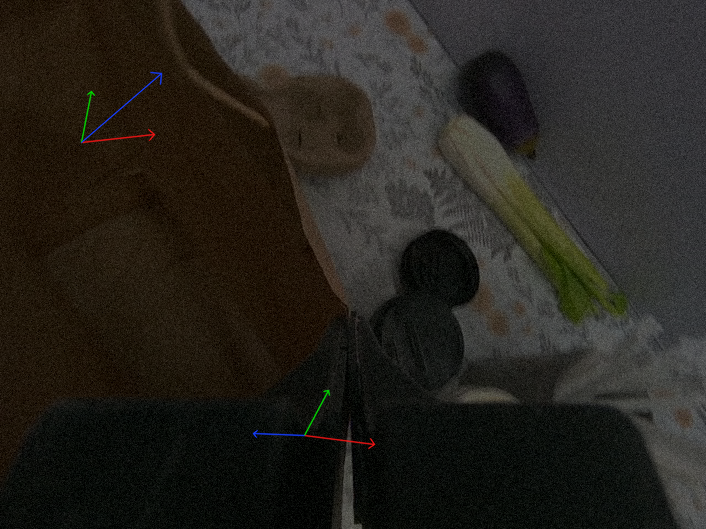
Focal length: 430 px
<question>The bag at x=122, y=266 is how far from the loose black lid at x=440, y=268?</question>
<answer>31.8 cm</answer>
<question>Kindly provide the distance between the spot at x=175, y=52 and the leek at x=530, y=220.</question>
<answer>46.6 cm</answer>
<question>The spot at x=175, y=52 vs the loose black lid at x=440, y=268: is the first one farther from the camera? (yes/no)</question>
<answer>No</answer>
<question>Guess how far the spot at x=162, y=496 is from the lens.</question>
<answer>3.0 cm</answer>
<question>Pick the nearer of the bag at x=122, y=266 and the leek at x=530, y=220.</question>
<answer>The bag</answer>
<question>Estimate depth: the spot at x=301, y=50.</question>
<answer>54.0 cm</answer>
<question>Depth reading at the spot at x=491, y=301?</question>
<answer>52.9 cm</answer>
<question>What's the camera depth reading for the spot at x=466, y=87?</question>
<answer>55.1 cm</answer>
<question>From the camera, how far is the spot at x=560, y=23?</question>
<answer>48.4 cm</answer>
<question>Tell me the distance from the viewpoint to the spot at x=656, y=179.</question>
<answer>49.0 cm</answer>
